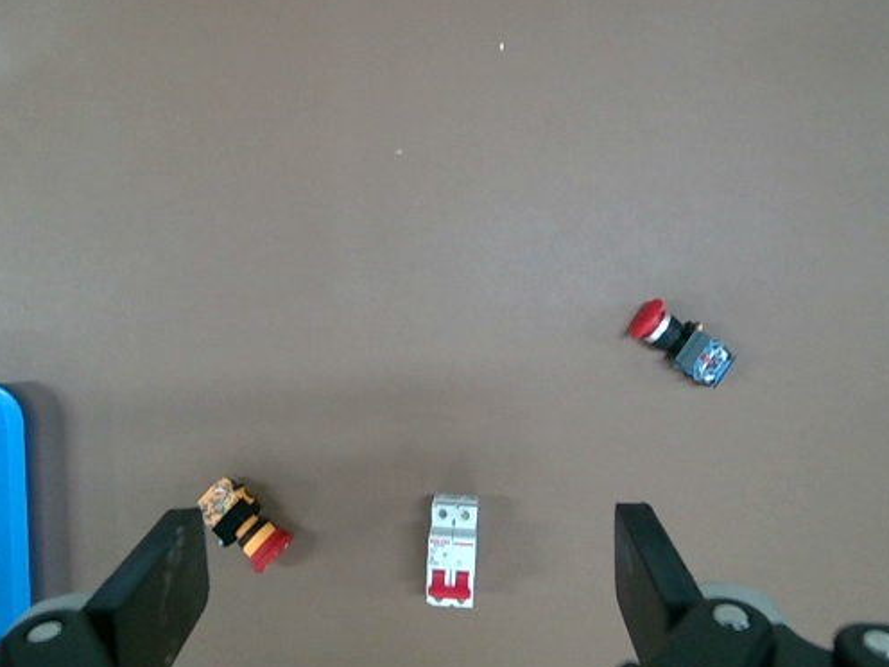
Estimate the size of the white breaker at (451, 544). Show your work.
True size ≈ 7.8 cm
Endpoints: (449, 604), (454, 495)
Size in the image = √((454 - 449)² + (604 - 495)²) = 109 px
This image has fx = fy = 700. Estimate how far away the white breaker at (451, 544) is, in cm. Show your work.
Depth = focal length × true size / size in the image = 700 × 7.8 / 109 = 50.1 cm
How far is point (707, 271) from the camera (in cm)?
58.2
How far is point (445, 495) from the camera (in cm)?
56.9
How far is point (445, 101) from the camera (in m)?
0.600
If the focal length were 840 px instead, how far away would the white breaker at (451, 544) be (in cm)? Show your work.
Depth = focal length × true size / size in the image = 840 × 7.8 / 109 = 60.1 cm
